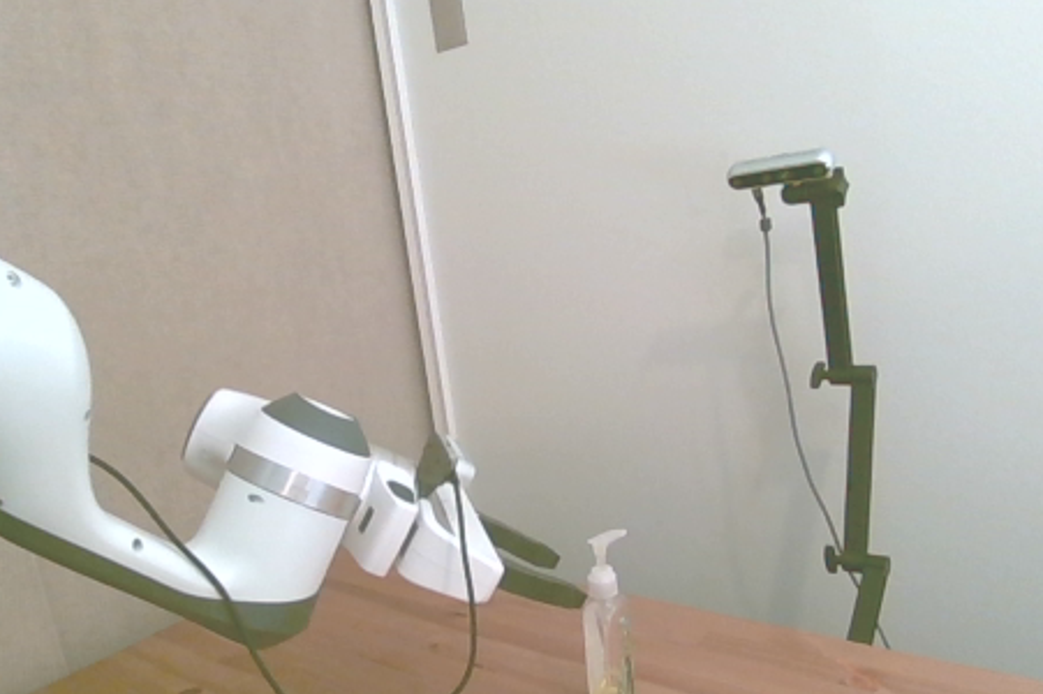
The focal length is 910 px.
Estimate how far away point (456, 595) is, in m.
0.71
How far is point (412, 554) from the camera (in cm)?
70.0
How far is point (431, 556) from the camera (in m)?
0.70
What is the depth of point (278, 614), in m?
0.63
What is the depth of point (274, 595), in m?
0.62
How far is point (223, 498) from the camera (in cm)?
63.6
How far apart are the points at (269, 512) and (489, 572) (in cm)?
17.9
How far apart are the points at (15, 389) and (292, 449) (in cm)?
19.1
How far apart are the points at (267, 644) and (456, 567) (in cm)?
15.1
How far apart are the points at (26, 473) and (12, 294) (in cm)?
9.7
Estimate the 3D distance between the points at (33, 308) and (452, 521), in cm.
38.0
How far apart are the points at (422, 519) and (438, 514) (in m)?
0.07
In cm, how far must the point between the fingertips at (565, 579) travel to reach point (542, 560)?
4.0
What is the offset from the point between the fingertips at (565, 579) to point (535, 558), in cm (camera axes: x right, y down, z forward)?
-2.6, -1.5, 3.1
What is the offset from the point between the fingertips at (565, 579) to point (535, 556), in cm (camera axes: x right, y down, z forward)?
-2.6, -1.7, 3.0
